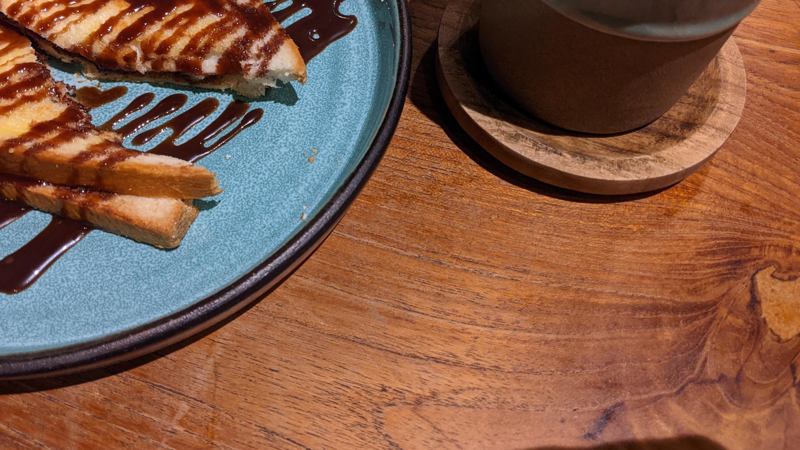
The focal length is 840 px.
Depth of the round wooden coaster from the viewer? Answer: 28.4 cm
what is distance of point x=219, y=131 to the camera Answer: 30.9 cm
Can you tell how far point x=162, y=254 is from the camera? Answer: 27.7 cm
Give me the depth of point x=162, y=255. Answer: 27.7 cm
